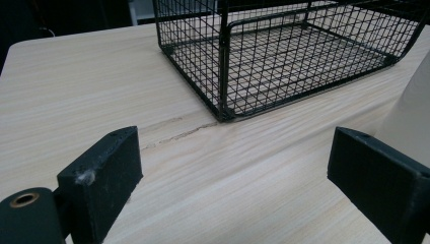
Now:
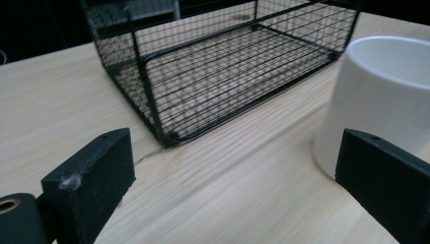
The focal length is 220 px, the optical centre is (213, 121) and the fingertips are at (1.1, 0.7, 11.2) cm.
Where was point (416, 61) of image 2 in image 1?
out of view
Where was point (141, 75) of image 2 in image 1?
[223, 40]
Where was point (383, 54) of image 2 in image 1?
out of view
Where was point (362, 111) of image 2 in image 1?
out of view
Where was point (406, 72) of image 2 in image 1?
out of view
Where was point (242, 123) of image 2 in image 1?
[296, 110]
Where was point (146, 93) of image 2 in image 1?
[221, 59]
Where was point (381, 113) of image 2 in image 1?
out of view
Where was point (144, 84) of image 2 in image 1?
[222, 50]
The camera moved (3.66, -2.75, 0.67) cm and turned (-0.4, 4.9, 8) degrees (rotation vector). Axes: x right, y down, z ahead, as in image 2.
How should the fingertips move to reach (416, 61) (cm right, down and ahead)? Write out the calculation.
Same point in image 1: out of view, so can't triangulate
Estimated depth ≈ 15.4 cm
Right of the camera = (x - centre x) · depth / focal length = (416 - 213) · 15.4 / 220 = 14.2 cm
Down from the camera = (y - centre y) · depth / focal length = (61 - 121) · 15.4 / 220 = -4.2 cm
From the fingertips = (right, down, depth) - fingertips = (14.2, -4.2, 15.4) - (1.1, 0.7, 11.2) = (13.1, -4.9, 4.2) cm
Between the fingers? no
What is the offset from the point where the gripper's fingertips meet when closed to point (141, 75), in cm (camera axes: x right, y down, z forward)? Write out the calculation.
Same point in image 1: (223, 40)
Lens distortion: small
Without the rotation = (223, 40) rotated by (0.4, -4.9, -8) degrees = (193, 39)
Disparity in x = 193 - 141 = 52 px
Pixels from centre = 193 - 213 = -20 px
Depth = (focal length · move right - pixels from centre · move ahead) / disparity = (220 · 3.66 - (-20) · 0.67) / 52 = (805.2 - (-13.4)) / 52 = 818.6 / 52 = 15.7 cm
Right of the camera = (x - centre x) · depth / focal length = (141 - 213) · 15.7 / 220 = -5.1 cm
Down from the camera = (y - centre y) · depth / focal length = (75 - 121) · 15.7 / 220 = -3.3 cm
From the fingertips = (right, down, depth) - fingertips = (-5.1, -3.3, 15.7) - (1.1, 0.7, 11.2) = (-6.2, -4.0, 4.5) cm
Between the fingers? no
